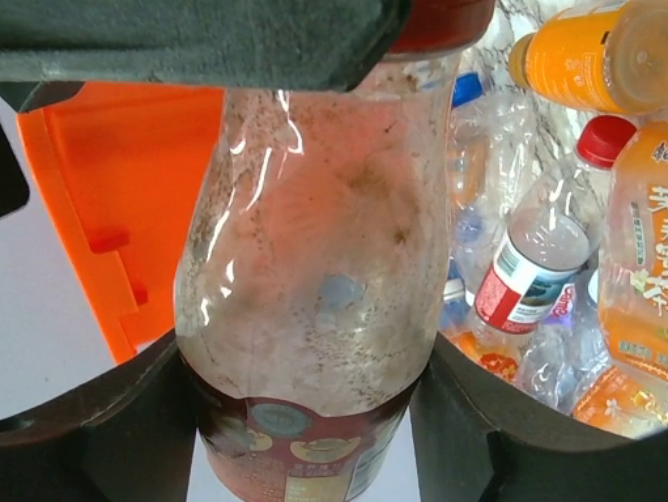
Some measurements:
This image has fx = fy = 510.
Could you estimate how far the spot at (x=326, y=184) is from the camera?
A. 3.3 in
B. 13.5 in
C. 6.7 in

A

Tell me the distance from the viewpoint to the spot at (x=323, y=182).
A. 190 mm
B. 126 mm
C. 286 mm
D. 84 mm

D

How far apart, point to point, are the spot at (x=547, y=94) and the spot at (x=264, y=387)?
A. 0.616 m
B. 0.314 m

B

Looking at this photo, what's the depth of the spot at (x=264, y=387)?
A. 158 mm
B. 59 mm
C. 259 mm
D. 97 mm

D

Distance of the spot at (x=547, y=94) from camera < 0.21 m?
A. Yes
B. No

B

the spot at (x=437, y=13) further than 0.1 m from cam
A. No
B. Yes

A

